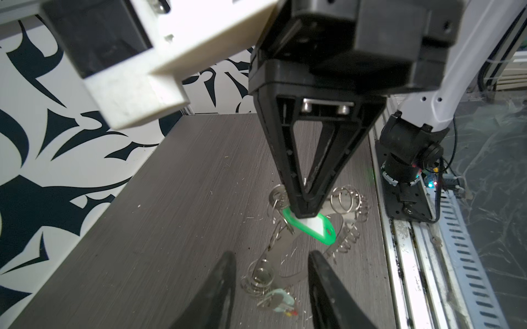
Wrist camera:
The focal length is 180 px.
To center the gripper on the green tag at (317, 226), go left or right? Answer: Right
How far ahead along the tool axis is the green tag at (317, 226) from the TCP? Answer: 32 millimetres
